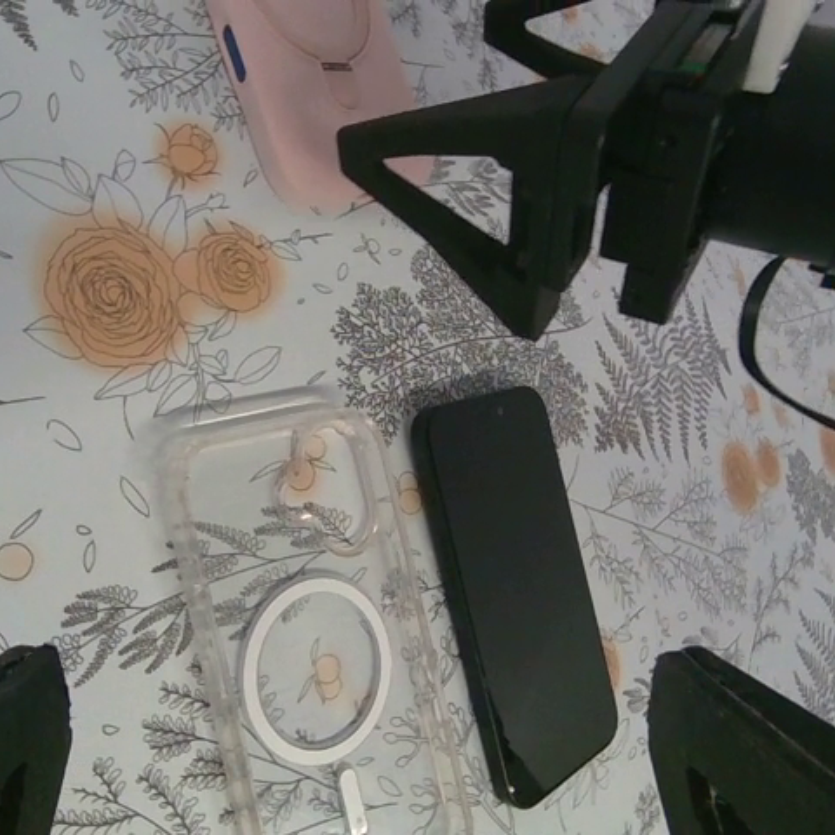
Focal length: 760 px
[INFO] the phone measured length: 14.5 cm
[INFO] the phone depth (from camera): 28.0 cm
